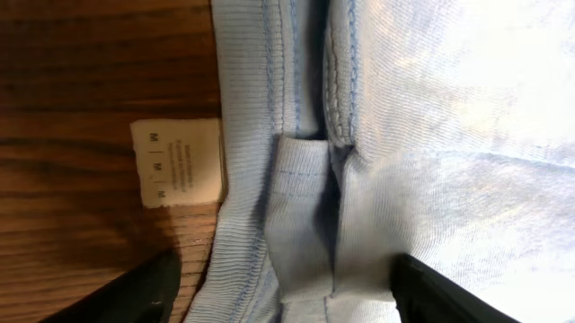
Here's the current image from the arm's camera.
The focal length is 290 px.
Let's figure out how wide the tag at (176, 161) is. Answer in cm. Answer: about 2.4 cm
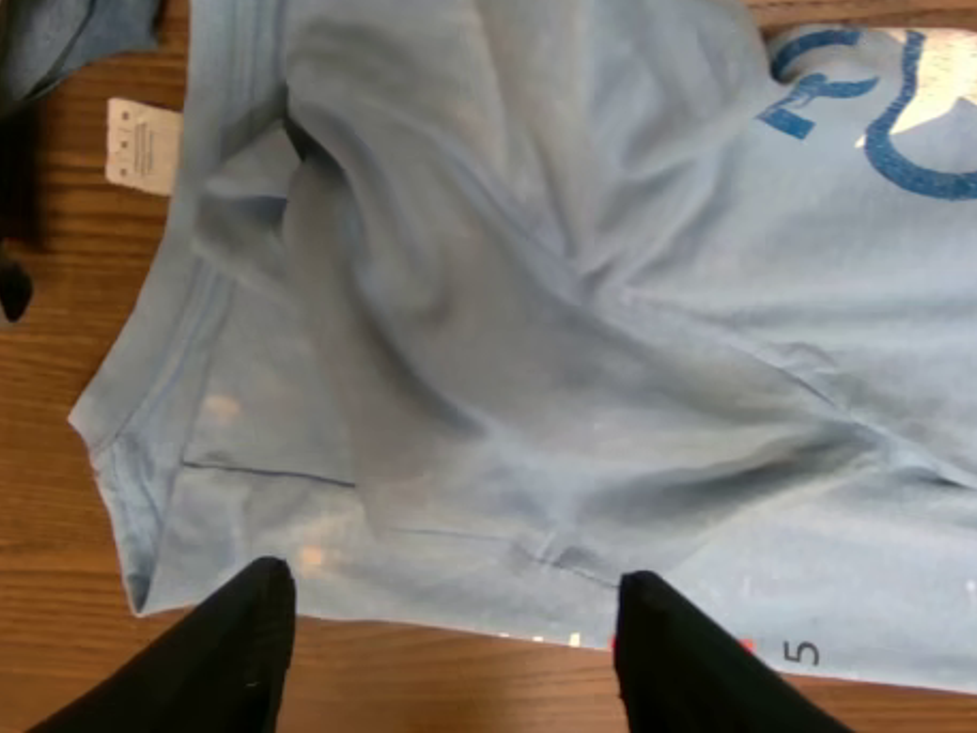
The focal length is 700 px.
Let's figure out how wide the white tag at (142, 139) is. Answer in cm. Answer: about 2.3 cm
